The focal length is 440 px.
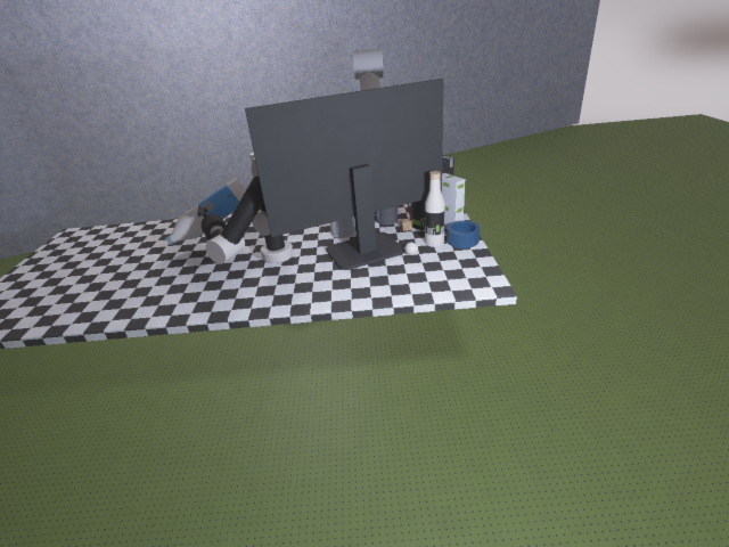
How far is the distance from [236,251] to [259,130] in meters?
0.365

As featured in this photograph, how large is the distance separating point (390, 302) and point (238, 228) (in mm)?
486

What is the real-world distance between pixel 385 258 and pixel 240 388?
3.951ft

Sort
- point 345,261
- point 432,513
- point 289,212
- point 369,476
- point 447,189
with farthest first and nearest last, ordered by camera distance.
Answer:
point 369,476 > point 432,513 > point 447,189 > point 345,261 > point 289,212

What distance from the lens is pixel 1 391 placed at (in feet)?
7.334

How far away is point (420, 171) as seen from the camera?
4.381 ft

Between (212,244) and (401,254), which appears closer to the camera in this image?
(212,244)

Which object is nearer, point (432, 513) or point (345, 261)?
point (345, 261)

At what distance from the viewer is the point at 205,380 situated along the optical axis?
7.194 ft

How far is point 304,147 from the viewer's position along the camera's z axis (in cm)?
115.6

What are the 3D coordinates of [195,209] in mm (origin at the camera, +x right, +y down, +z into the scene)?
(-565, -215, 1453)

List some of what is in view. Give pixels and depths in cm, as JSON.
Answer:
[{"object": "box", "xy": [452, 198], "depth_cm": 140.1}, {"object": "bottle", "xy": [213, 206], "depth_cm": 145.2}, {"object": "monitor", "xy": [349, 161], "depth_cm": 122.5}]

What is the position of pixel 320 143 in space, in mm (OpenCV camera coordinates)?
(-118, -350, 1168)

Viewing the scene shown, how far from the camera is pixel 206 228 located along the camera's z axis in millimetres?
1352

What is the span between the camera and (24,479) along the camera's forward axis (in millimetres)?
1778

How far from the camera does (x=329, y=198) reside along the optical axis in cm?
125.3

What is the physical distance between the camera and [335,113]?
1148 millimetres

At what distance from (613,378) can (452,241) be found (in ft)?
4.008
